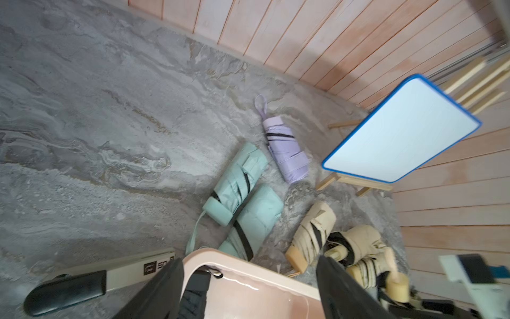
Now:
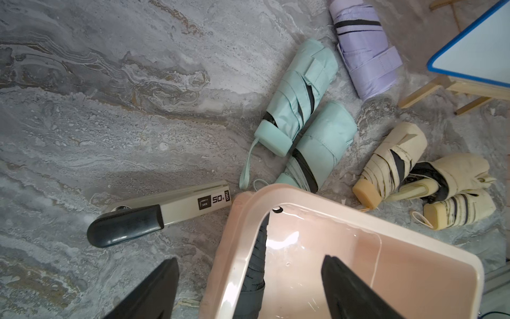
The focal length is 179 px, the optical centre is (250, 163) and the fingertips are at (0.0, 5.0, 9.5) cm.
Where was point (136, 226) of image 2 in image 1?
[78, 292]
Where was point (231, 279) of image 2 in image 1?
out of view
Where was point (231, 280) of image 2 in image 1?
out of view
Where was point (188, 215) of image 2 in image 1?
[132, 281]
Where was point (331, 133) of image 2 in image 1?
[262, 208]
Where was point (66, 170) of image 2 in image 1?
[15, 237]
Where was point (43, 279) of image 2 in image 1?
out of view
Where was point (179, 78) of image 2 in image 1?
[145, 162]
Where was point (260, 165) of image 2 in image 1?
[206, 234]
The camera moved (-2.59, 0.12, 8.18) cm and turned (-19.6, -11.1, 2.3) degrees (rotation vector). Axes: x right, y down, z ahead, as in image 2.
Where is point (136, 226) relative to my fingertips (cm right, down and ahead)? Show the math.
In image 1: (78, 292)
Lens distortion: small, but non-square pixels can throw off triangulation
Depth by eye ≈ 17.7 cm
Right of the camera ≈ -11.3 cm
Down from the camera ≈ 5.9 cm
Offset = (right, down, depth) - fingertips = (-11.3, 5.9, 17.7) - (0.0, 5.0, 9.5) = (-11.3, 0.9, 8.2) cm
Would the fingertips close on that exact spot? no
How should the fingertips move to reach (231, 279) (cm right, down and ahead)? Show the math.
In image 1: out of view, so can't triangulate
Depth by eye ≈ 11.6 cm
Right of the camera ≈ -1.2 cm
Down from the camera ≈ 7.1 cm
Offset = (right, down, depth) - fingertips = (-1.2, 7.1, 11.6) - (0.0, 5.0, 9.5) = (-1.2, 2.1, 2.1) cm
Would the fingertips close on that exact spot? no
